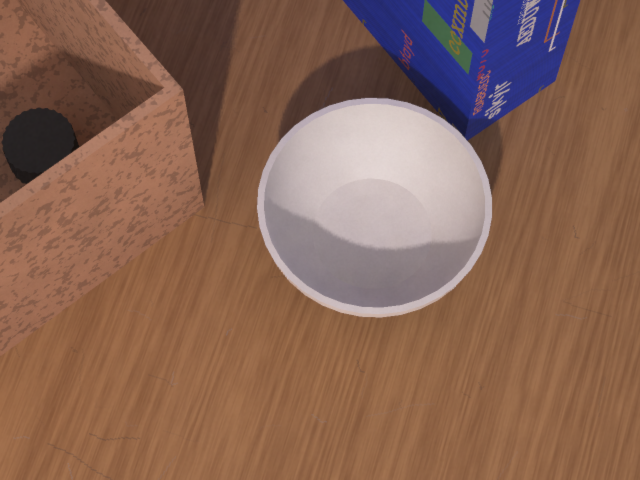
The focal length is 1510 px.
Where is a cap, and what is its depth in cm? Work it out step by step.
Position in the image: (37, 142)
Endpoints: (7, 159), (66, 118)
Span in the image = √((66 - 7)² + (159 - 118)²) = 72 px
Actual span ≈ 3.3 cm
Distance from the camera = focal length · actual span / span in the image = 1510 · 3.3 / 72 = 69.2 cm
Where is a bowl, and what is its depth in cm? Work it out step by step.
Position in the image: (374, 207)
Endpoints: (257, 207), (491, 207)
Span in the image = 491 - 257 = 234 px
Actual span ≈ 10.4 cm
Distance from the camera = focal length · actual span / span in the image = 1510 · 10.4 / 234 = 67.1 cm
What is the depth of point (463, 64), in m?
0.668
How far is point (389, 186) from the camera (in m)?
0.714
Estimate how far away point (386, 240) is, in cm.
70.4
